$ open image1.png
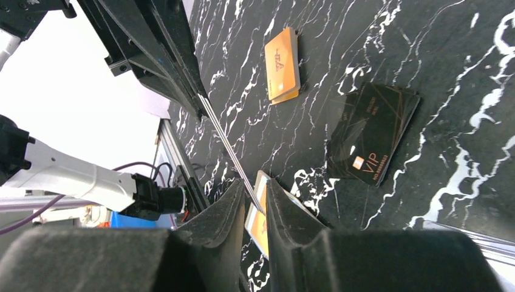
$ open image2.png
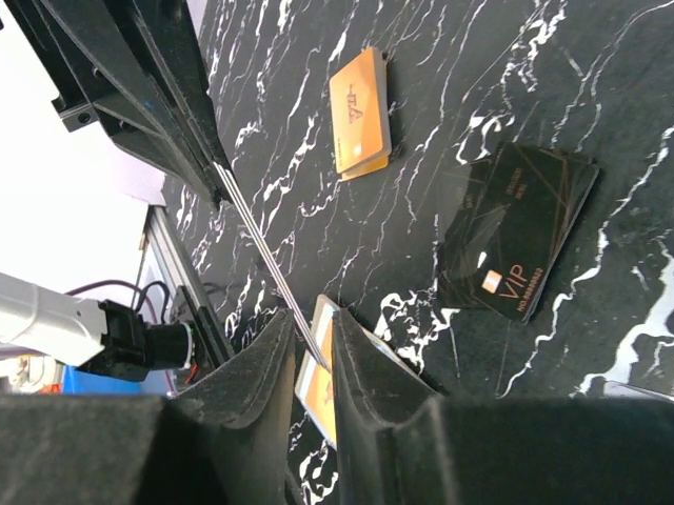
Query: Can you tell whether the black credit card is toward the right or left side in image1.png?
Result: Right
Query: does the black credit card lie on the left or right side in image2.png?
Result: Right
